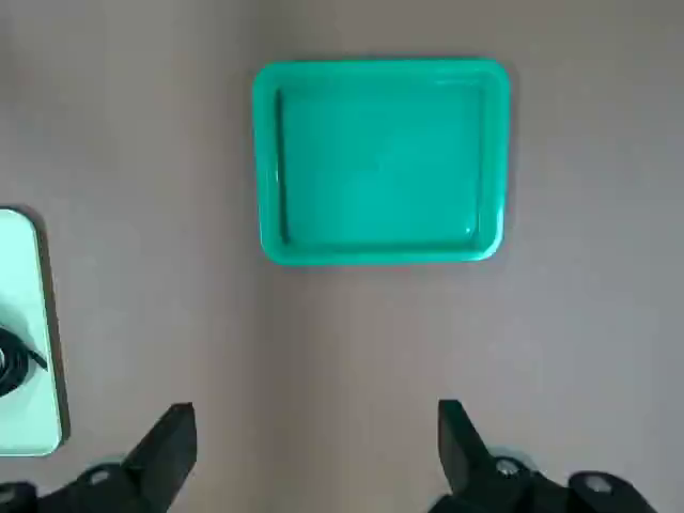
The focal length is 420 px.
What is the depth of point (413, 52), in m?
0.55
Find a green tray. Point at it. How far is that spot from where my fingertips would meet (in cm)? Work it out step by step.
Where the fingertips would meet: pixel (320, 403), depth ~ 15.6 cm
Green tray: pixel (381, 155), depth ~ 57.3 cm
Forward = object depth - fingertip depth = 57.3 - 15.6 = 41.7 cm
Right of the fingertips ~ 6.1 cm
Down from the fingertips ~ -19.7 cm
Total distance = sqrt(forward**2 + right**2 + down**2) = sqrt(41.7**2 + 6.1**2 + (-19.7)**2) = 46.5 cm
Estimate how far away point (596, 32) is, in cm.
54.9
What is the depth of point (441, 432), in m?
0.13
